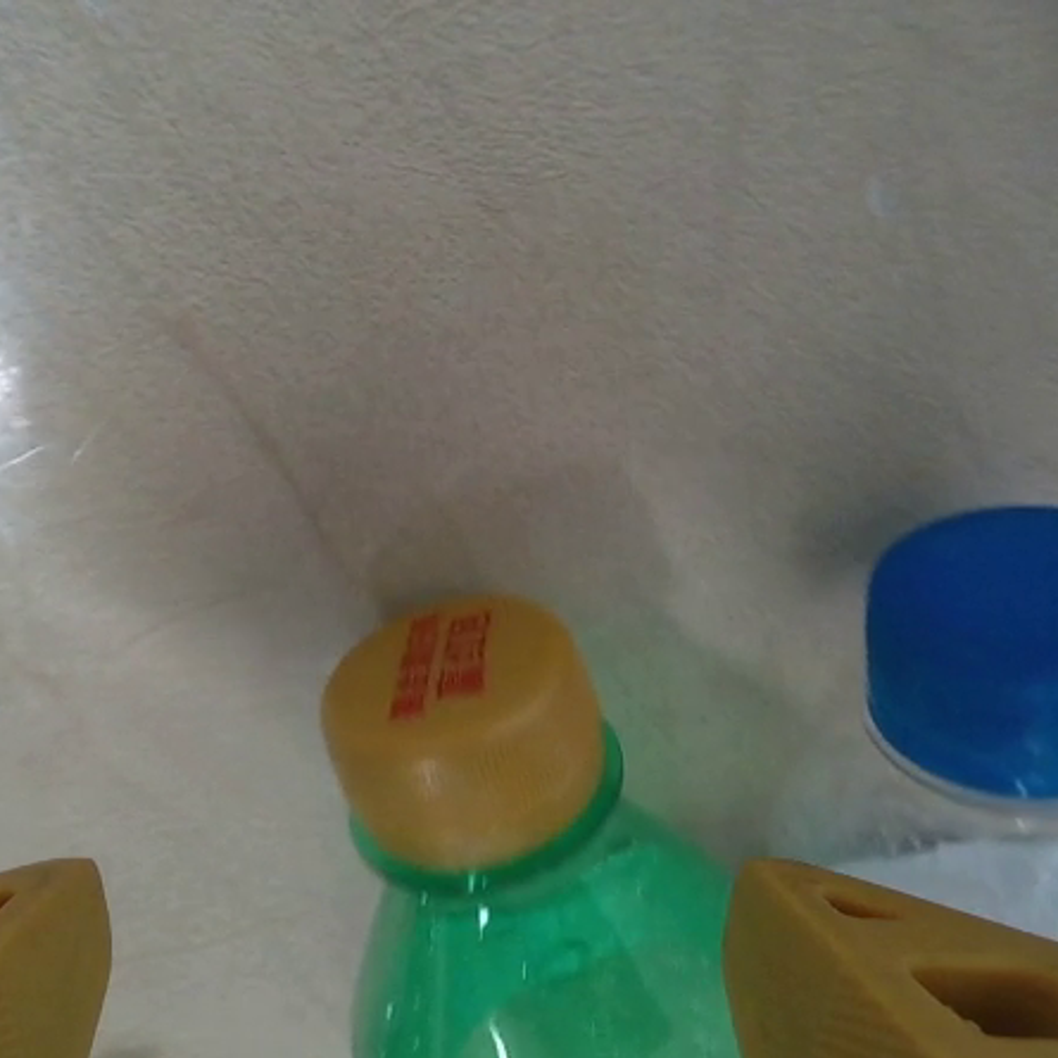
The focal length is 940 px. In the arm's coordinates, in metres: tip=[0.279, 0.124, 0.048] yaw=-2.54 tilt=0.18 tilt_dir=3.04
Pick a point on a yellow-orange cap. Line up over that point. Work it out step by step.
Yellow-orange cap: pixel (452, 695)
Going straight down, the gripper lands at: (411, 864)
Gap right in the picture ≈ 0.006 m
Gap up in the picture ≈ 0.015 m
Picture right, in the arm's axes = (cos(yaw), sin(yaw)) = (cos(-2.54), sin(-2.54)) = (-0.824, -0.566)
Picture up, in the arm's axes = (-sin(yaw), cos(yaw)) = (0.566, -0.824)
Move = gap right × picture right + gap up × picture up = 0.006 × (-0.824, -0.566) + 0.015 × (0.566, -0.824) = (0.004, -0.016) m
New position = tip + move = (0.279, 0.124) + (0.004, -0.016) = (0.283, 0.108) m
Length of the move = √(0.004² + (-0.016)²) = 0.016 m
Already lined up (within 0.02 m)? 0.016 < 0.02, so yes
